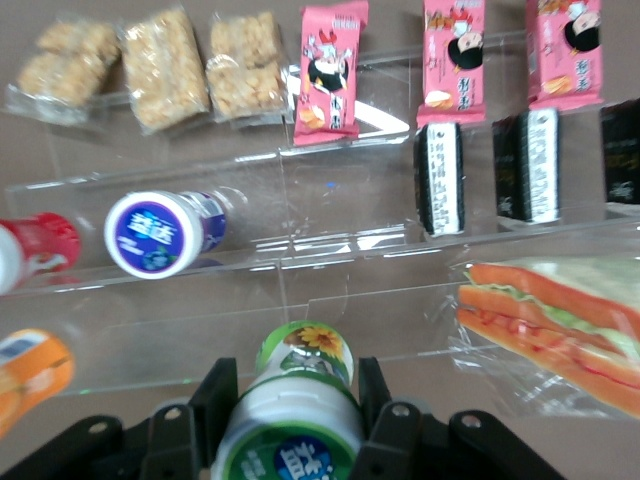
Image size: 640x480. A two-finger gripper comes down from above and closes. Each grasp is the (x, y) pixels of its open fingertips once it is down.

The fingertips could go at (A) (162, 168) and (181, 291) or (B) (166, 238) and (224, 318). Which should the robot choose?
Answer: A

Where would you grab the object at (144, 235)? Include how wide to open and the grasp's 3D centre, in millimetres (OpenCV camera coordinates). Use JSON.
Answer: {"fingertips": [[154, 177], [186, 284]], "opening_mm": 77, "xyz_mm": [-106, -6, 266]}

